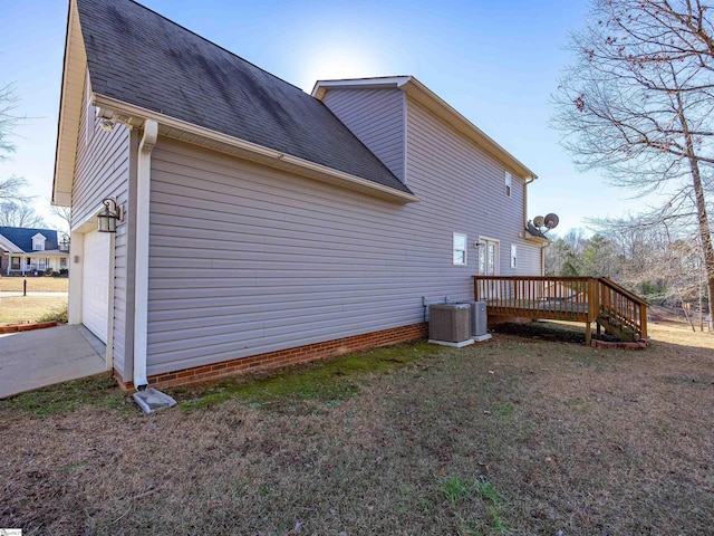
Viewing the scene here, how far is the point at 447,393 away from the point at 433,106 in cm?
721

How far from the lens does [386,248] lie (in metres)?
7.41

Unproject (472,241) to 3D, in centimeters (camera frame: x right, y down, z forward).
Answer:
(362, -82, 1037)

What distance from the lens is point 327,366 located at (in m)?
5.62

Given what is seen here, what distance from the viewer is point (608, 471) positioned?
106 inches

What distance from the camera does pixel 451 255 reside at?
9398 millimetres

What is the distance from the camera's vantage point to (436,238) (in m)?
8.87

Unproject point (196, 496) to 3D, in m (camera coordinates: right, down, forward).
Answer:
(-1.09, 1.56, 2.26)

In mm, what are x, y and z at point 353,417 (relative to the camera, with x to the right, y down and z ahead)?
(-43, 1637, 3631)

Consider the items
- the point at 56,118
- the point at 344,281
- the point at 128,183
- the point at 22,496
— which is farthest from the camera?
the point at 56,118

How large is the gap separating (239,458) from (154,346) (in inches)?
80.7

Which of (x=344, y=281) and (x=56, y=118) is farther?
(x=56, y=118)

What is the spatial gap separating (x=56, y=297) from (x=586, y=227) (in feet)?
70.6

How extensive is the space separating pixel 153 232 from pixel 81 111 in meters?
5.69

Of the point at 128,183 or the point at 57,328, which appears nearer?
the point at 128,183

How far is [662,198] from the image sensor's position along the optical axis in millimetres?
8836

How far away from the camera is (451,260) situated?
30.8 feet

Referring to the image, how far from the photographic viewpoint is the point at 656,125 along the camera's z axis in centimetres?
815

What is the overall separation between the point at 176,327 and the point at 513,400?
14.4ft

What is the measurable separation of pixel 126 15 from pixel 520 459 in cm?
862

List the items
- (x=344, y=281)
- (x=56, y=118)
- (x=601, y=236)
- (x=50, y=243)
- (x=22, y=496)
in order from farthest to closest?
1. (x=50, y=243)
2. (x=601, y=236)
3. (x=56, y=118)
4. (x=344, y=281)
5. (x=22, y=496)

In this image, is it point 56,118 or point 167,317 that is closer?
point 167,317

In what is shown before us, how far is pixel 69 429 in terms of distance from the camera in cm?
308
